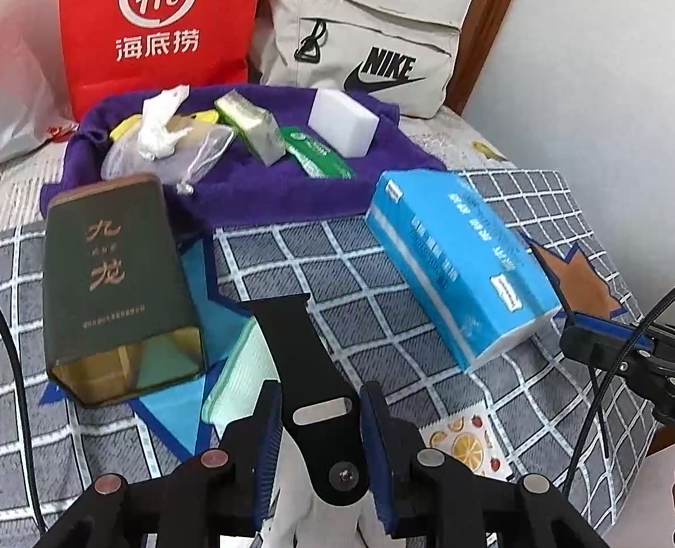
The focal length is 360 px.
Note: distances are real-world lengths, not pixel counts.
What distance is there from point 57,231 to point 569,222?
0.590m

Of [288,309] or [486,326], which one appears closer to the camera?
[288,309]

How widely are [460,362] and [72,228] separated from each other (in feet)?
0.859

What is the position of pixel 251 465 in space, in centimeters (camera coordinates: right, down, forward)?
(-2.0, 4.5, 7.3)

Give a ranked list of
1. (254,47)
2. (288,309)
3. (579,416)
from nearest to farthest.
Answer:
(288,309) < (579,416) < (254,47)

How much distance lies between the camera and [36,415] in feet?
0.444

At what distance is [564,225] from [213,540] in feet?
1.768

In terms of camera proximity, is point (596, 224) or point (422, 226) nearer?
point (422, 226)

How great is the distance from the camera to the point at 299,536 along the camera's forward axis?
134 millimetres

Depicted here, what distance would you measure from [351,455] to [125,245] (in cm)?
14.5

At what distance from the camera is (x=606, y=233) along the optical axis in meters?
0.526

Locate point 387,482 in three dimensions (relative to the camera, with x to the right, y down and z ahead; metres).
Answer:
(0.012, 0.048, 0.072)

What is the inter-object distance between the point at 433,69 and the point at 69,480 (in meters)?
0.628

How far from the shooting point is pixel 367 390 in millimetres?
111

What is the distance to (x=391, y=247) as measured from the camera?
0.285m

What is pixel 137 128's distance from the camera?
10.53 inches

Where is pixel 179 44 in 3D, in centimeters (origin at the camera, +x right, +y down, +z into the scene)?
(-17.3, -26.6, 31.0)

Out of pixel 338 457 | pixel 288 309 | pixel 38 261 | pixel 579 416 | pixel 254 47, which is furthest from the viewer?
pixel 254 47

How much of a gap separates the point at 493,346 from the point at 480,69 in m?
0.713

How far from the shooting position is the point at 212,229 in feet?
0.842

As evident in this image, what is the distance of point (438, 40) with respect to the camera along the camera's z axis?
46.3 centimetres

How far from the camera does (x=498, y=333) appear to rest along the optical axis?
7.76 inches

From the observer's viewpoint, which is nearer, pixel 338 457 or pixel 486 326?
pixel 338 457
